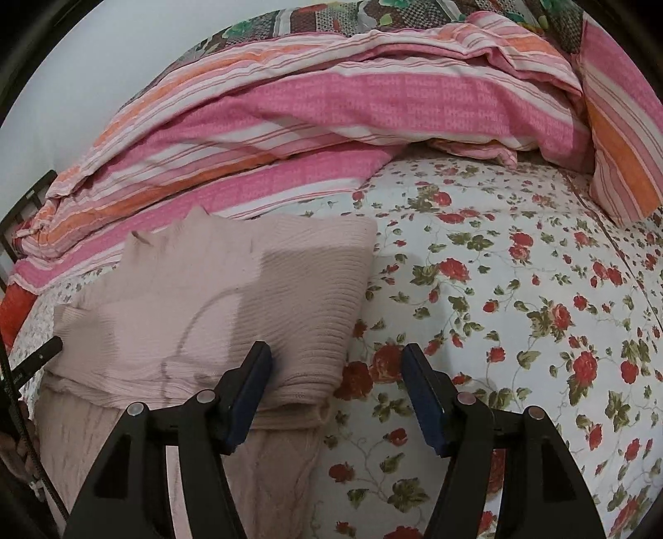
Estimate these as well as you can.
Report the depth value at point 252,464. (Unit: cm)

Roughly 9.0 cm from the viewpoint.

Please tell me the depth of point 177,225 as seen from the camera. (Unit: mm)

260 mm or so.

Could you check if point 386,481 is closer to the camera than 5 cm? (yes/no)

No

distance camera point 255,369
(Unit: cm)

About 9.3 cm from the camera.

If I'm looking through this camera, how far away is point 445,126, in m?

It's about 0.223 m away.

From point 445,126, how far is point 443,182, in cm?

Somewhere around 6.6 cm.

